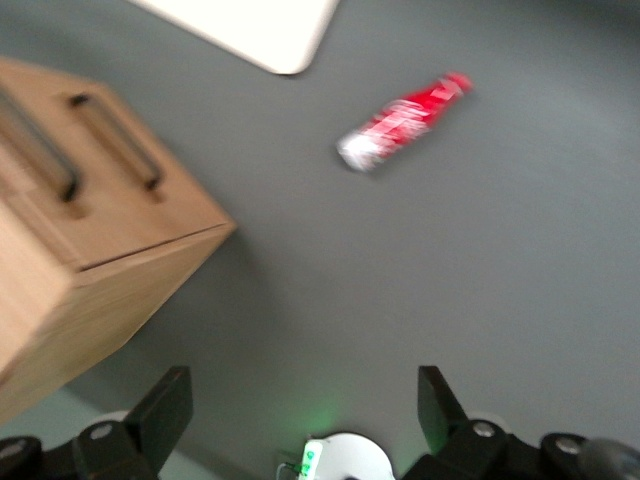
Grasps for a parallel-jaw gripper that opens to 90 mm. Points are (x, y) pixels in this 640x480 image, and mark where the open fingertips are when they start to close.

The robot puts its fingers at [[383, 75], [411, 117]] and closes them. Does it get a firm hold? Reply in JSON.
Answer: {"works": false, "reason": "finger_hits_object"}

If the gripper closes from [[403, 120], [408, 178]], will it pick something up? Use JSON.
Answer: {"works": false, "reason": "finger_hits_object"}

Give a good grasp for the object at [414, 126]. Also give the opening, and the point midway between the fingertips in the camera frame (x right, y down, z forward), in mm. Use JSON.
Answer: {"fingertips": [[390, 101], [418, 142]], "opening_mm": 71, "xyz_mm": [115, -171, 554]}

